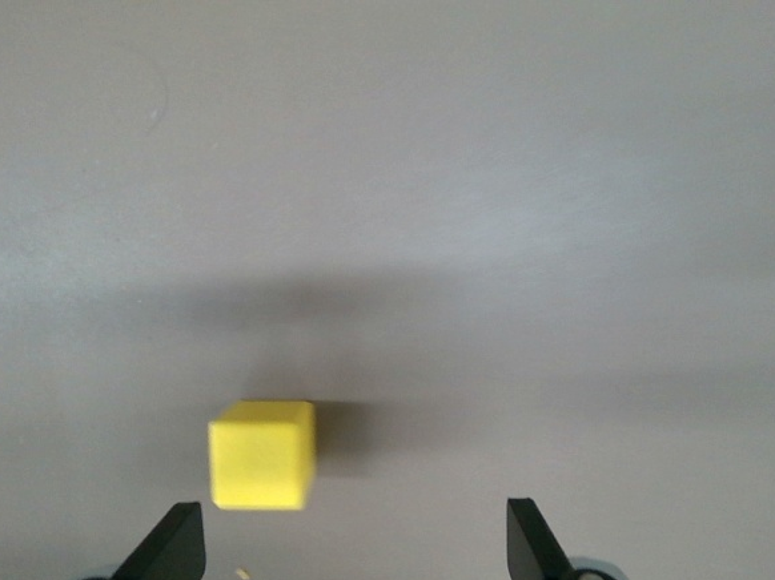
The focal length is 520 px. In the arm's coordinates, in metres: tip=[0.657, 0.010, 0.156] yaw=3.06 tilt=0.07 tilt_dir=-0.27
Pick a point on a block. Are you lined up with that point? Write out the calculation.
Block: at (260, 439)
Spot straight below the gripper: (387, 389)
Offset right in the picture ~ -0.064 m
Offset up in the picture ~ -0.013 m
Picture right, in the arm's axes = (cos(yaw), sin(yaw)) = (cos(3.06), sin(3.06)) = (-0.997, 0.082)
Picture up, in the arm's axes = (-sin(yaw), cos(yaw)) = (-0.082, -0.997)
Move = offset right * picture right + offset up * picture up = -0.064 * (-0.997, 0.082) + (-0.013) * (-0.082, -0.997) = (0.065, 0.008) m
Target = tip + move = (0.657, 0.010) + (0.065, 0.008) = (0.722, 0.018) m
Distance to move = sqrt(0.065**2 + 0.008**2) = 0.065 m
Lined up (within 0.02 m)? 0.065 >= 0.02, so no
